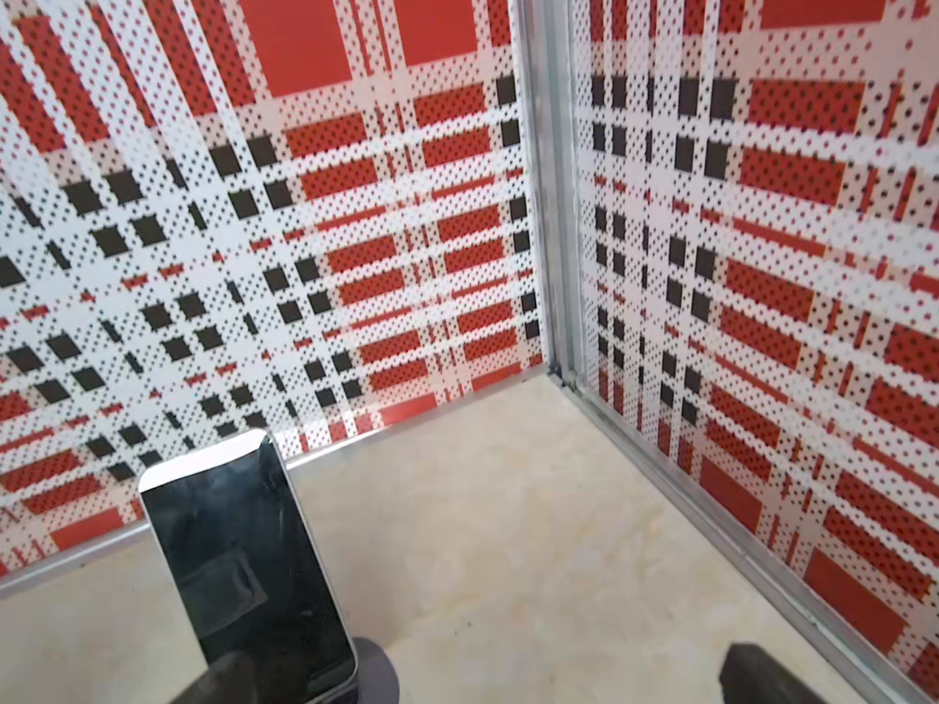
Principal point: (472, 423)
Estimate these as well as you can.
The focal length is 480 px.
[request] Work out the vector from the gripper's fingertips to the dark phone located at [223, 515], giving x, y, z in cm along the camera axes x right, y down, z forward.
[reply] [-14.5, 0.0, 17.2]
